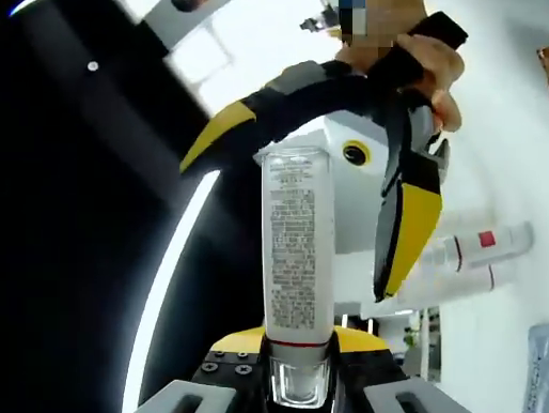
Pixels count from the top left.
Along the viewing direction, how far away is the point at x=272, y=46 in m? No need to be exact.
1.9 meters.
For the point at x=145, y=271 and the point at x=183, y=77, which is farther from the camera?
The point at x=183, y=77.
What is the distance between the camera and the point at x=177, y=261 in m? No need to be exact.
1.7 meters.
Could you tell me how far apart the point at x=278, y=66 and the point at x=145, y=271 really are in m? No need to be exact.
2.3 meters.
Under 4 meters from the camera, the point at x=278, y=66?
Yes.
Length of the straight line joining the point at x=177, y=261 and the point at x=430, y=271 in m? No need to be exact.
1.9 meters.
Is the point at x=458, y=283 less than 0.07 meters from the camera?
No.
